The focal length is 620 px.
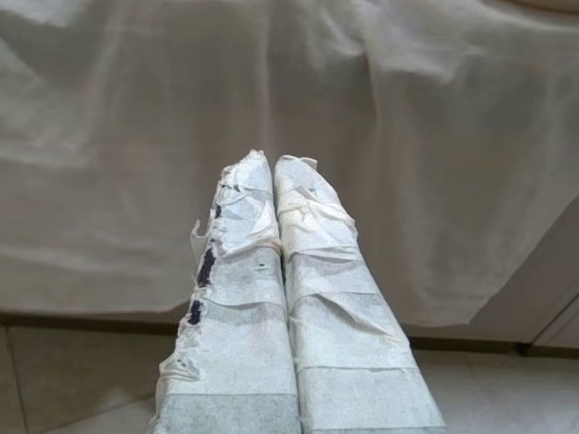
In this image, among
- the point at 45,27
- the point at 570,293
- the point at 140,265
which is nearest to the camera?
the point at 45,27

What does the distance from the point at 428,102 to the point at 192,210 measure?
0.639 feet

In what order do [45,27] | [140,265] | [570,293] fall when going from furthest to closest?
[570,293] → [140,265] → [45,27]

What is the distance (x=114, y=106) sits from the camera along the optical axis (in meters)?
0.432

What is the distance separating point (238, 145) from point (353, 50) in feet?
0.353

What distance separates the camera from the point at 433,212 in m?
0.528

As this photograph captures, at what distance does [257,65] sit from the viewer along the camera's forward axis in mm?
436

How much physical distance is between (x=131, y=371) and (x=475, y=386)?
0.431 metres

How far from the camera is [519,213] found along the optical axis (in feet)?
1.756

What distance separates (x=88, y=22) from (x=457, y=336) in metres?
0.567

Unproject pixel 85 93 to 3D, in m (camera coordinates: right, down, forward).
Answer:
(-0.147, -0.089, 0.427)

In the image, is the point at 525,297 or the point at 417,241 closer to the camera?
the point at 417,241

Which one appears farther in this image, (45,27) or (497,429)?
(497,429)

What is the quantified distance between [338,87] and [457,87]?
0.275 feet

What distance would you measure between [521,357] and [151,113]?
606 mm

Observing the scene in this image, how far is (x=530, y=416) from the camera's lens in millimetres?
784

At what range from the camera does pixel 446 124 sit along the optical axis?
1.544ft

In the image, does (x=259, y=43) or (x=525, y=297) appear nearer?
(x=259, y=43)

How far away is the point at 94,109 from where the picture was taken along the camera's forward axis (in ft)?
1.413

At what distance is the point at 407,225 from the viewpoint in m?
0.534

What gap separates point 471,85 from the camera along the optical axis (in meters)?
0.453

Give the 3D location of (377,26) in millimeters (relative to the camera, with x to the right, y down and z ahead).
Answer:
(62, -139, 455)

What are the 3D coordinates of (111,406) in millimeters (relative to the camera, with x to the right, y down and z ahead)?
(-219, 233, 732)
